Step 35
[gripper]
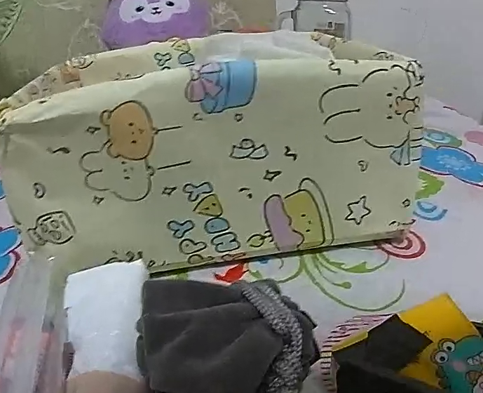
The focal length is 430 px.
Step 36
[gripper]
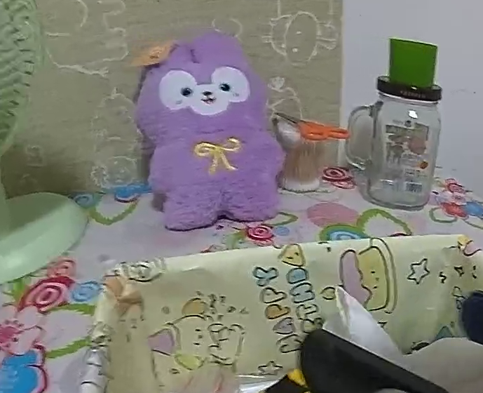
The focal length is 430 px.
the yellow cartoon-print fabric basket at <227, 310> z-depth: 0.21 metres
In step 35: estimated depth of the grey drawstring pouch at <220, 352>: 0.12 metres
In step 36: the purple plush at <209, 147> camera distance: 0.42 metres
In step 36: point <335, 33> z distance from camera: 0.52 metres
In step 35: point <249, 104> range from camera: 0.18 metres
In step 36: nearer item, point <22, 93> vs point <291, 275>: Point <291, 275>
